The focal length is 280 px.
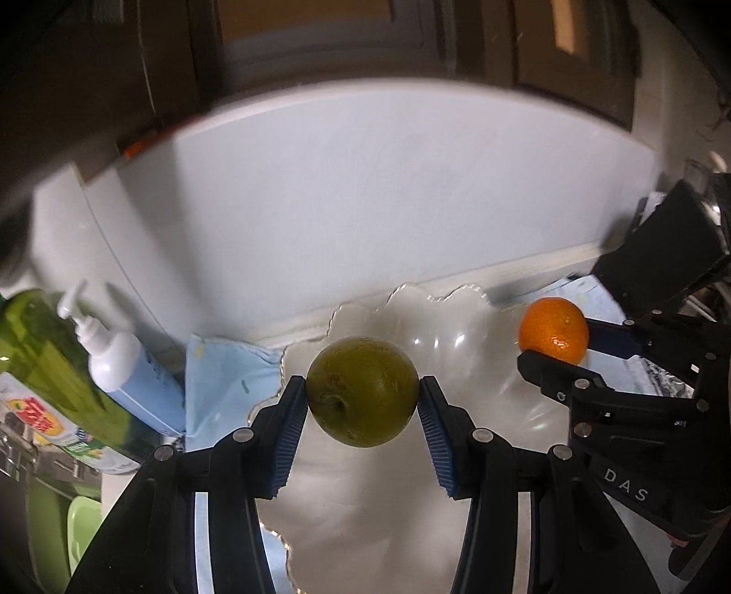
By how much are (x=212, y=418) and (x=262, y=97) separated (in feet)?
0.96

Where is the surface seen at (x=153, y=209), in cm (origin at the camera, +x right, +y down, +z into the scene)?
(-14.9, -7.2, 15.0)

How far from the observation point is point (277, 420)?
8.1 centimetres

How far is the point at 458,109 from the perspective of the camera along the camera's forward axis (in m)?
0.16

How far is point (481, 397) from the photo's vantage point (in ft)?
0.78

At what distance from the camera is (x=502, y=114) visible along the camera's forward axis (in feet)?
0.55

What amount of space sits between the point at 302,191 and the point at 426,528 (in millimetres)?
270

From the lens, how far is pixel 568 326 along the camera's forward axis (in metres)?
0.12

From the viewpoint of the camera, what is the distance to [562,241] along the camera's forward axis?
300mm

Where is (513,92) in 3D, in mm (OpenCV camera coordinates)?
(153, -221, 189)

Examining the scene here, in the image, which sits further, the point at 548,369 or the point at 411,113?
the point at 411,113

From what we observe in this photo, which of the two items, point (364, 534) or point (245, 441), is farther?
point (364, 534)

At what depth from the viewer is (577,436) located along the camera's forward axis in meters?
0.07

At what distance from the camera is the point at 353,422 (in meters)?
0.10

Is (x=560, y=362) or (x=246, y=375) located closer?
(x=560, y=362)

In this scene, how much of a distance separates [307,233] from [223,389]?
17.5cm

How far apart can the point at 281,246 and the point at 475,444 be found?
19.1cm

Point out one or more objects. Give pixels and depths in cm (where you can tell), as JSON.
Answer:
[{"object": "green round fruit", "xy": [363, 391], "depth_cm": 9.5}, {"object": "white wall", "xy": [389, 192], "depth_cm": 20.1}, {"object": "white pump bottle", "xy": [124, 366], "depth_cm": 16.2}, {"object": "orange", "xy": [553, 331], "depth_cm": 12.1}, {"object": "white scalloped plate", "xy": [389, 503], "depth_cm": 18.4}, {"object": "green bottle", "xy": [50, 357]}]
